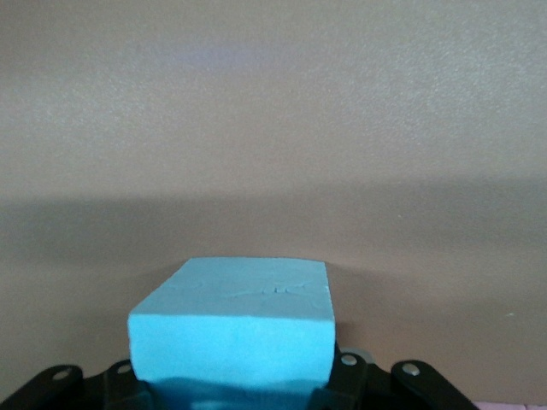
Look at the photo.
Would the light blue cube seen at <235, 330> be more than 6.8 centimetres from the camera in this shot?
yes
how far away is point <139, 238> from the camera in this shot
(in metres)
0.153 metres
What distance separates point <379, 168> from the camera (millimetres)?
144 millimetres
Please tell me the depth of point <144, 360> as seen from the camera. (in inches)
3.8 inches
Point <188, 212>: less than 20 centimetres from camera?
yes
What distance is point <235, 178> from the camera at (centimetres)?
14.7 centimetres
